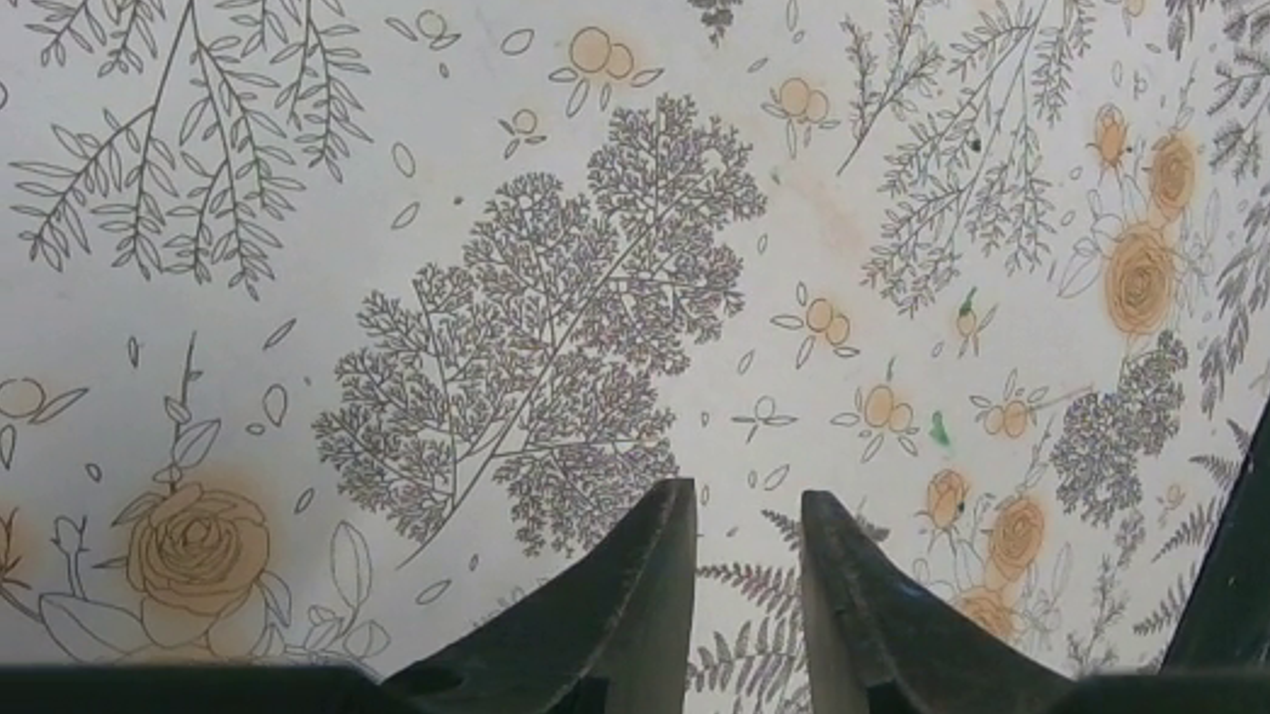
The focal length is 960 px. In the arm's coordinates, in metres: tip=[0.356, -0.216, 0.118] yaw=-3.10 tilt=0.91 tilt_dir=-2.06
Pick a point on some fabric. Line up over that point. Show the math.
Fabric: at (489, 166)
Going straight down, the gripper lands at: (529, 422)
Offset right in the image ≈ -0.008 m
Offset up in the image ≈ 0.061 m
Image right, in the arm's axes = (cos(yaw), sin(yaw)) = (cos(-3.10), sin(-3.10)) = (-0.999, -0.042)
Image up, in the arm's axes = (-sin(yaw), cos(yaw)) = (0.042, -0.999)
Move = offset right × image right + offset up × image up = -0.008 × (-0.999, -0.042) + 0.061 × (0.042, -0.999) = (0.011, -0.061) m
New position = tip + move = (0.356, -0.216) + (0.011, -0.061) = (0.367, -0.277) m
Distance to move = √(0.011² + (-0.061)²) = 0.062 m
Already lined up (within 0.02 m)? 0.062 ≥ 0.02, so no
